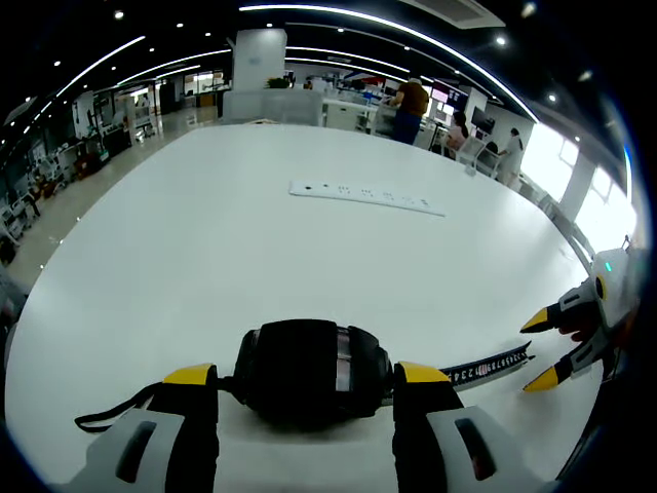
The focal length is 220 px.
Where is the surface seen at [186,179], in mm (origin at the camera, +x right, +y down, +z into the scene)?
(-249, -158, 351)

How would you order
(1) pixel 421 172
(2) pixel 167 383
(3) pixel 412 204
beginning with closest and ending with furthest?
(2) pixel 167 383 < (3) pixel 412 204 < (1) pixel 421 172

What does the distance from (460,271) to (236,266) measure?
289 mm

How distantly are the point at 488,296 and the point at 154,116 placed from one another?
254.43 inches

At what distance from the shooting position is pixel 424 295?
0.22 m

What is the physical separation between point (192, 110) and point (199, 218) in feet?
19.93

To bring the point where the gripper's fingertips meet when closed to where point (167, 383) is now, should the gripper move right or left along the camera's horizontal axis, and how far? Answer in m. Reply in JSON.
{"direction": "left", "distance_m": 0.069}

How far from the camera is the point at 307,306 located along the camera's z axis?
196 mm

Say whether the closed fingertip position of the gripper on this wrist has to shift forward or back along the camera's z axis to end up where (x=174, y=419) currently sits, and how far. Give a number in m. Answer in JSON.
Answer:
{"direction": "back", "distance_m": 0.068}

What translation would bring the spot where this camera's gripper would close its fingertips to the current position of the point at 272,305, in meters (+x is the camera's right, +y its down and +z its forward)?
(-0.042, -0.018, 0.077)

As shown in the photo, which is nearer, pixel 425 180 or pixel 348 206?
pixel 348 206

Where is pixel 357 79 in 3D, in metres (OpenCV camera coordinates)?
(1.107, -4.624, 4.068)

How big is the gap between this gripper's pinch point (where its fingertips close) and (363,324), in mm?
85

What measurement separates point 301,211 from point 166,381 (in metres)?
0.27

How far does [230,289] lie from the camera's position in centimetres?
19.9

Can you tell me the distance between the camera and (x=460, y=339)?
7.19 inches

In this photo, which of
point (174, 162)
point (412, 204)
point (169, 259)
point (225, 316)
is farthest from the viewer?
point (174, 162)

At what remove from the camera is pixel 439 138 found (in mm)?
2448

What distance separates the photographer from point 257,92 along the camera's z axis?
72.2cm

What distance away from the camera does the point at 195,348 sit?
5.97 inches

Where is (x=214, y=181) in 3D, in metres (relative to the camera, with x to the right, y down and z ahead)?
(-0.183, -0.144, 0.349)

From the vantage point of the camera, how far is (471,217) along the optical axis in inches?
15.43

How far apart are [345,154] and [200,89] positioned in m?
6.10

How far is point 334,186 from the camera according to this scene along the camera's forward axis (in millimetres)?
370

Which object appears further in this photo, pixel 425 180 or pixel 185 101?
pixel 185 101

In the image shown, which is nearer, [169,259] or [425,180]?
[169,259]

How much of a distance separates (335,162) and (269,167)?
154 millimetres
